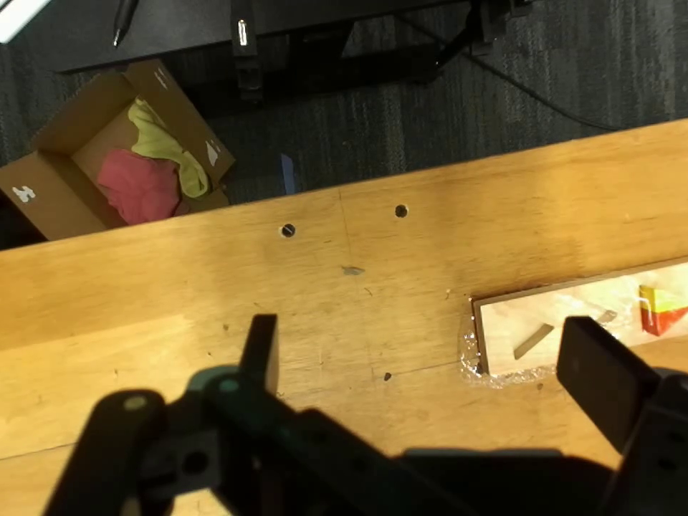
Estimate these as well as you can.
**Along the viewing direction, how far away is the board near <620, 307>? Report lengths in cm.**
38.4 centimeters

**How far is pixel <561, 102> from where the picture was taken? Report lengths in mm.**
1294 millimeters

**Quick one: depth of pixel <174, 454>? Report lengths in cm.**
10.0 centimeters

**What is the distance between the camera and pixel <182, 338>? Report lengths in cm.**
36.4 centimeters

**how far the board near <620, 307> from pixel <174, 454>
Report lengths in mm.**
365 millimeters

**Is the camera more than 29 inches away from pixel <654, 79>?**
yes

